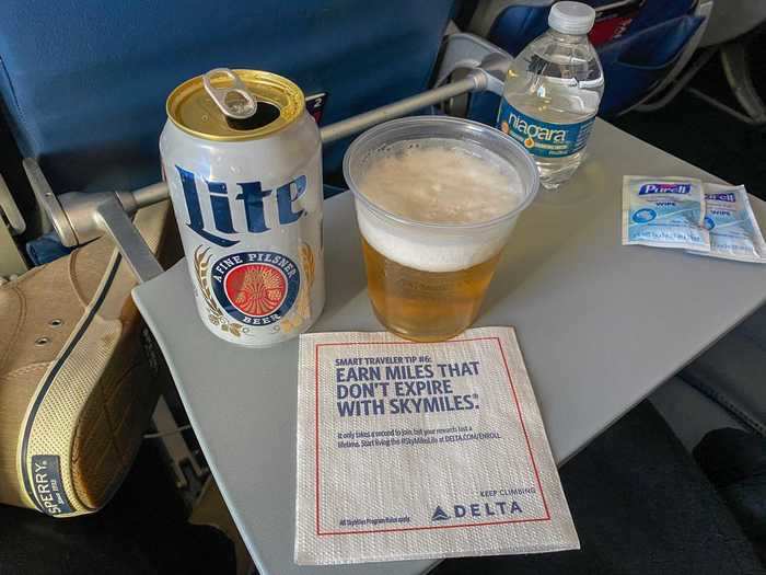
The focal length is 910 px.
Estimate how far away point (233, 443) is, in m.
0.410
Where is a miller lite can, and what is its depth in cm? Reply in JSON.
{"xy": [247, 202], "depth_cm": 37.4}
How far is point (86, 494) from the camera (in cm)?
47.4
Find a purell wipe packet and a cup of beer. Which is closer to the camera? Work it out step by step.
Purell wipe packet: at (664, 213), depth ≈ 52.7 cm
Cup of beer: at (436, 217), depth ≈ 41.4 cm
Compare the depths: 41.4 < 52.7
Closer: cup of beer
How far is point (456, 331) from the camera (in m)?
0.458
